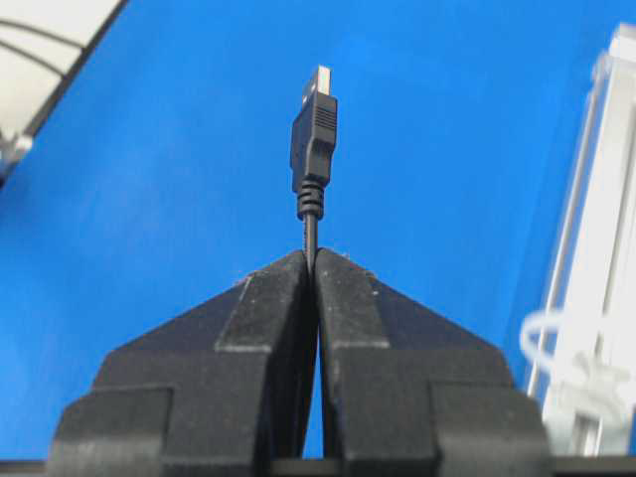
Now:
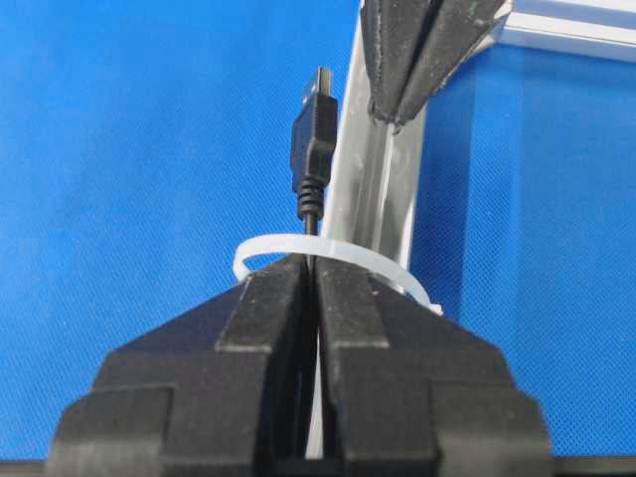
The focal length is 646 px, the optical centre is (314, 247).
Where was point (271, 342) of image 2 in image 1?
on the gripper
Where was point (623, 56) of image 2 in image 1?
out of view
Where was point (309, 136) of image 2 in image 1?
moved
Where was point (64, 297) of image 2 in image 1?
hidden
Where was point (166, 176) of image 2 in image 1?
[401, 224]
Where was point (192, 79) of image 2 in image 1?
[427, 137]
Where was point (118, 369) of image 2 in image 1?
on the gripper
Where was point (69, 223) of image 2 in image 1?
hidden
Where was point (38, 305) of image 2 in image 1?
hidden
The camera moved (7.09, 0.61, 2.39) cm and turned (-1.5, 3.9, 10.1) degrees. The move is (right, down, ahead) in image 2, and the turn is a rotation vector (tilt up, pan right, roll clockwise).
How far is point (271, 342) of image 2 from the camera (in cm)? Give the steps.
Same point in image 1: it moves with the camera, so can't triangulate
Depth by eye ≈ 9.7 cm
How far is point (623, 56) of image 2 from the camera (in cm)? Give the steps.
Same point in image 1: out of view, so can't triangulate
Depth by eye ≈ 27.0 cm
